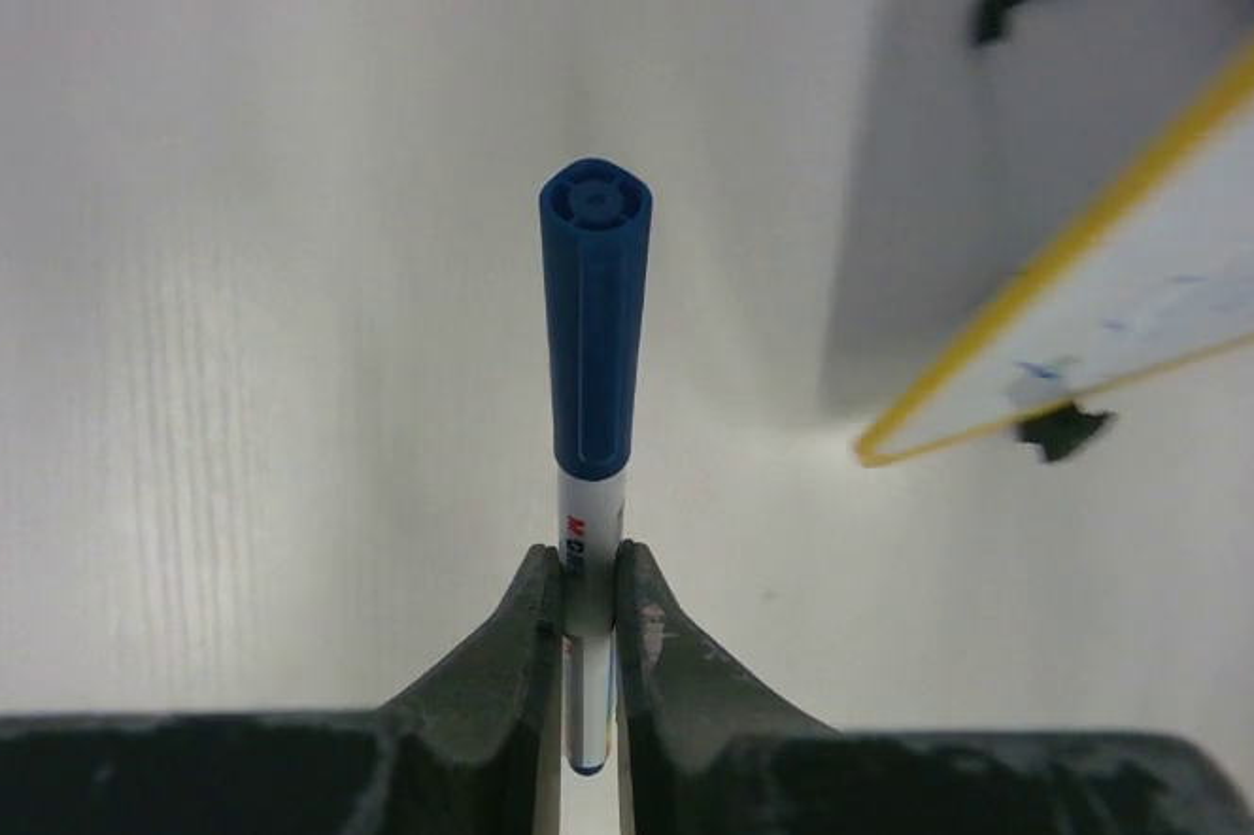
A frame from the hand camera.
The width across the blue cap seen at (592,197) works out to 1.0 centimetres.
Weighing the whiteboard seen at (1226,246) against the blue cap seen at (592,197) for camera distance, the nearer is the blue cap.
